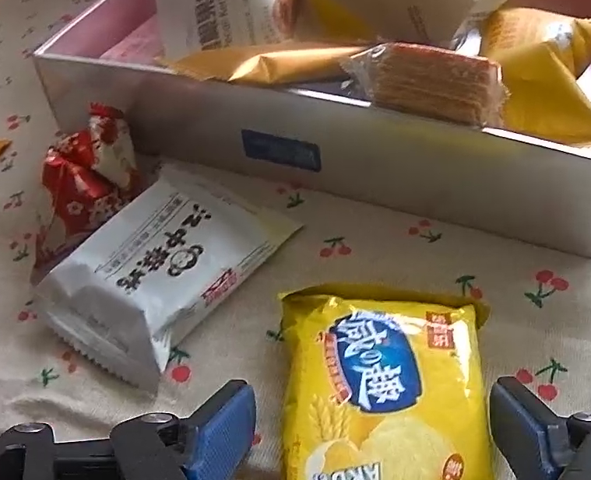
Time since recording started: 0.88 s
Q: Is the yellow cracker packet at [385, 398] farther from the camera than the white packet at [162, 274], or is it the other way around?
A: The white packet.
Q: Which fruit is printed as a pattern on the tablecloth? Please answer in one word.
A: Cherries
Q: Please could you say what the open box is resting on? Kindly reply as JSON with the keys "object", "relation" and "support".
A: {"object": "open box", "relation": "on", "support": "tablecloth"}
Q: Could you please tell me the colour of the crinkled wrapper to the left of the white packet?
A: Red and white
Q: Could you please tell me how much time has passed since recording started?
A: 0.88 seconds
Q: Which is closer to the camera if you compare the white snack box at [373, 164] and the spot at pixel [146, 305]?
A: Should be the spot at pixel [146, 305].
